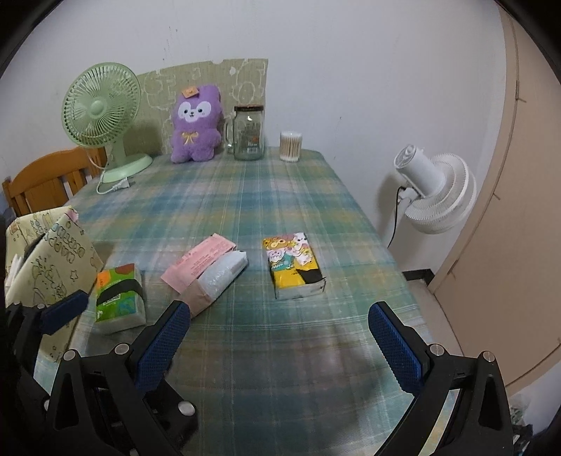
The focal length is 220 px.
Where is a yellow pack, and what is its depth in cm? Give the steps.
Pixel: (294, 267)
Opposite edges: (270, 271), (316, 259)
Size in pixels = √((316 − 270)² + (271 − 259)²) = 48 px
Real size ≈ 5.1 cm
Distance from the camera = focal length × real size ÷ size in pixels = 220 × 5.1 ÷ 48 = 23.4 cm
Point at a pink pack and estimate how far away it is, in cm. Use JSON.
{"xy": [200, 263], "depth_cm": 23.5}
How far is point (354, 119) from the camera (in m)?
0.57
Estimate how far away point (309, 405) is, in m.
0.14
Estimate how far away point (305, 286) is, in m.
0.20
